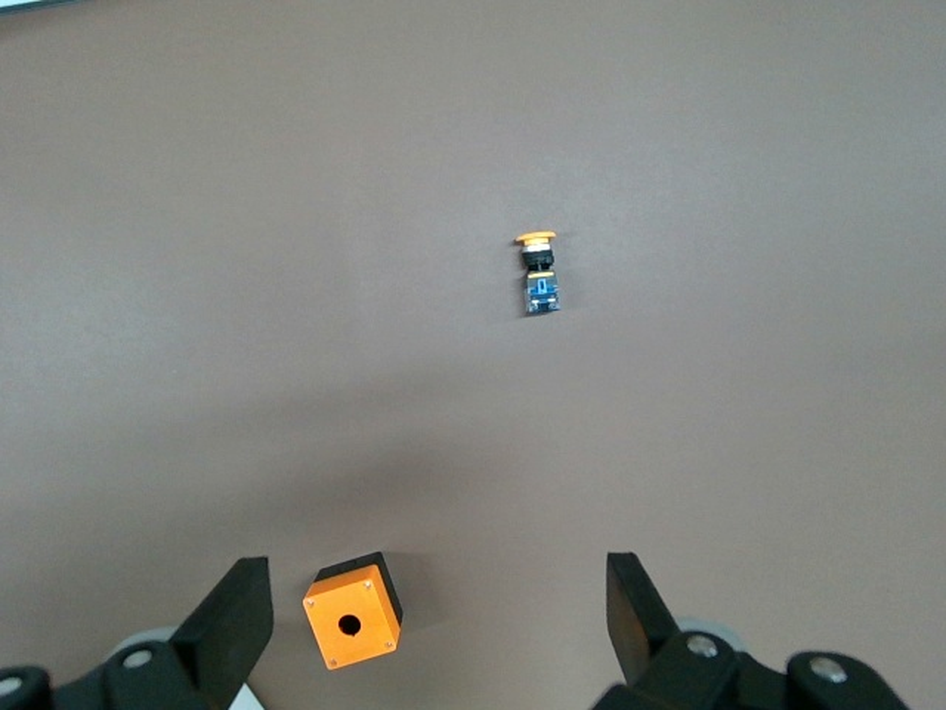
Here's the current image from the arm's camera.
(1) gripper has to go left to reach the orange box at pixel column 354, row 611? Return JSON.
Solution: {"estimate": true}
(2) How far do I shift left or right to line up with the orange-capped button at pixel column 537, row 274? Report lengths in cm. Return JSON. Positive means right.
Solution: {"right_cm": 7.3}
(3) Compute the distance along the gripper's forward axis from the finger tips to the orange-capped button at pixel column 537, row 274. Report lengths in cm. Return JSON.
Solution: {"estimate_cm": 39.6}
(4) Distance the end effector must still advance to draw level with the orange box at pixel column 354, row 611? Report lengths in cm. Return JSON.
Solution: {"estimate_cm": 36.5}
